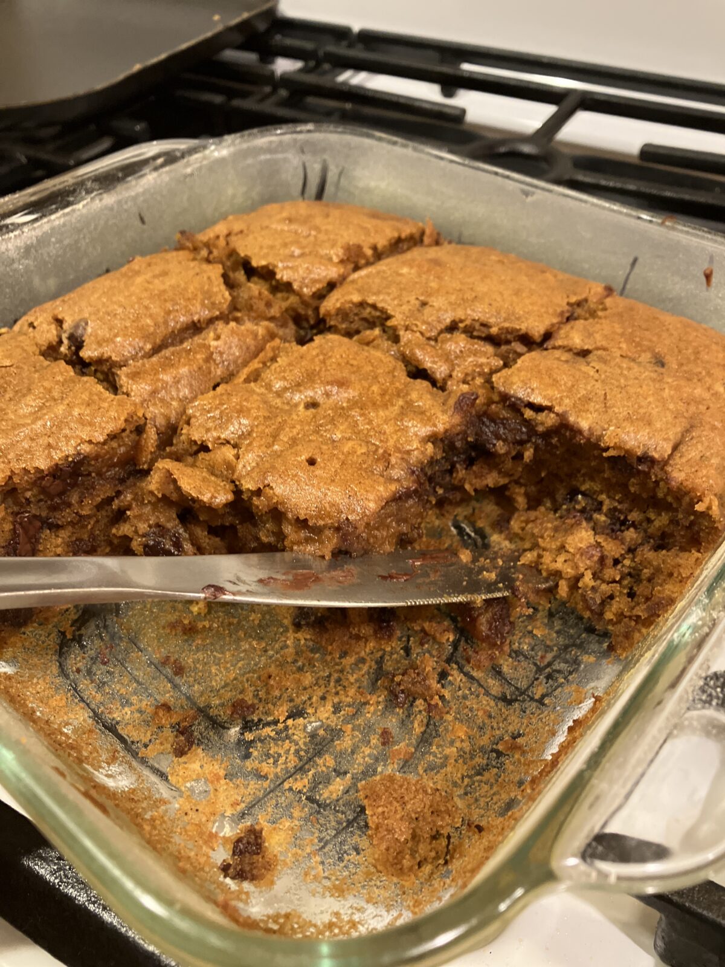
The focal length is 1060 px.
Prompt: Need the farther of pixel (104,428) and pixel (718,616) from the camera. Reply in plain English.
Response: Of the pair pixel (104,428) and pixel (718,616), the one farther out is pixel (104,428).

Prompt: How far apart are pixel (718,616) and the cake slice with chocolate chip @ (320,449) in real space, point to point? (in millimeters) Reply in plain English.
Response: The 3D distance between pixel (718,616) and the cake slice with chocolate chip @ (320,449) comes to 98 millimeters.

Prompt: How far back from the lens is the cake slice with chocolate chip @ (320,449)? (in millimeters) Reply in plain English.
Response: The cake slice with chocolate chip @ (320,449) lies at roughly 252 millimeters from the camera.

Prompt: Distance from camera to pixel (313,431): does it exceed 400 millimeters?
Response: Nope.

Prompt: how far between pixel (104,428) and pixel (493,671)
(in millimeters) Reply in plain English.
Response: The actual distance between pixel (104,428) and pixel (493,671) is close to 111 millimeters.

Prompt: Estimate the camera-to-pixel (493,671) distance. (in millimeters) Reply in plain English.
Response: The estimated depth of pixel (493,671) from the camera is 256 millimeters.

